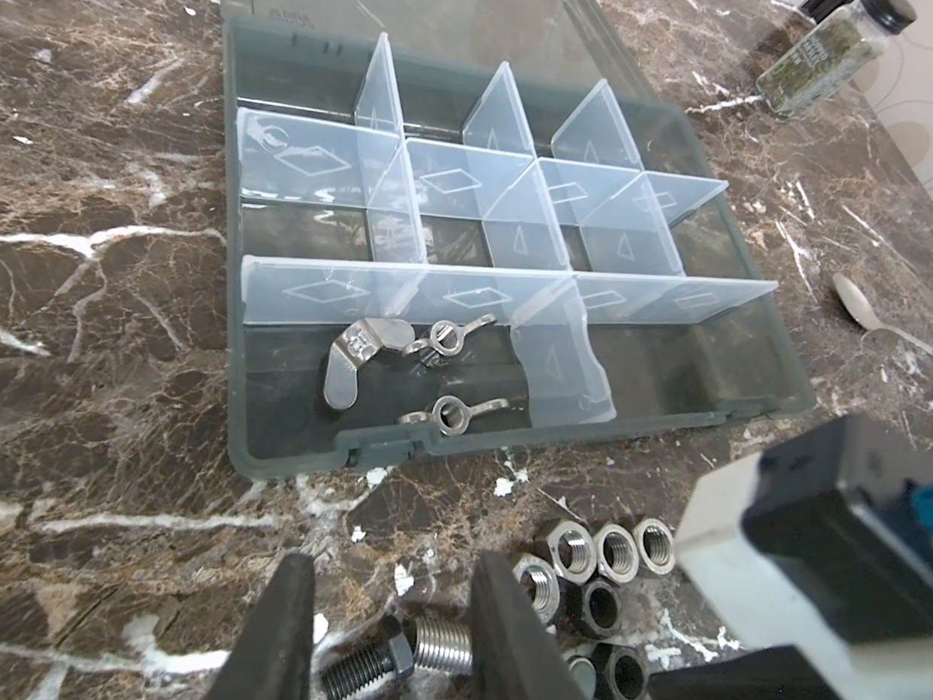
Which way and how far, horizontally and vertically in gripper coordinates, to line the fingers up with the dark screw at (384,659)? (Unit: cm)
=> 0.1 centimetres to the left, 10.3 centimetres down.
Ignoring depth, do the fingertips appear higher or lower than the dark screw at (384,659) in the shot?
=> Higher.
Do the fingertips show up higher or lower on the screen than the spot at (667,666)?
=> Higher.
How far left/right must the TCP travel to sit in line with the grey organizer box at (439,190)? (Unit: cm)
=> 2.8 centimetres to the right.
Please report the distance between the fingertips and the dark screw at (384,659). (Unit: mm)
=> Approx. 113 millimetres.
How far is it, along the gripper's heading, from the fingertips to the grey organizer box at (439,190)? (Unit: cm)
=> Approx. 20.2 centimetres.
